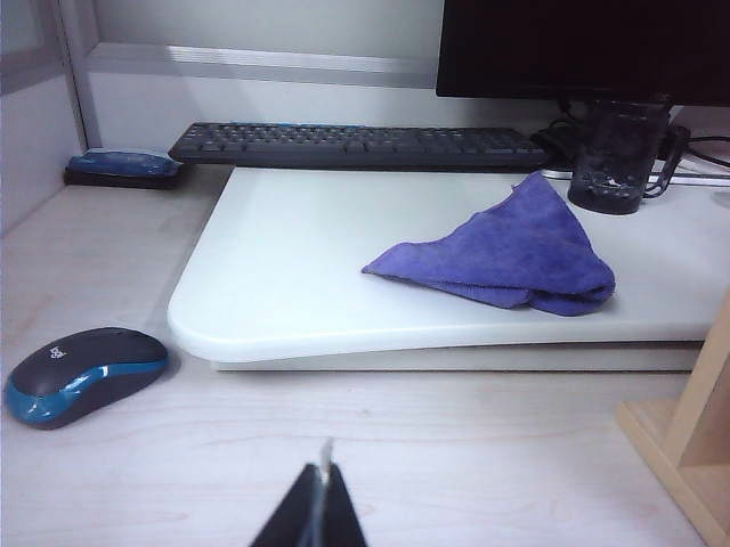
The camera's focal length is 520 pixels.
With 10 centimetres more along my pointing direction, would I still be short of the mouse seen at (82, 373)? Return a boolean.
true
need to line the fingers up with the mouse seen at (82, 373), which way, left or right?
left
Tell me which way, left or right, the TCP should go for the purple cloth seen at (502, 256).
right
Looking at the image, how far left or right of the fingertips is the white raised board seen at (285, 308)? Roughly is fine. Spell it out.
left five centimetres
how far away is the purple cloth seen at (502, 256) from the camera in this shot
Roughly is fine. Spell it out.
thirty-seven centimetres
Along the approach axis only, how far from the fingertips to the white raised board seen at (285, 308)? Roughly is fine. Spell it out.
twenty-three centimetres
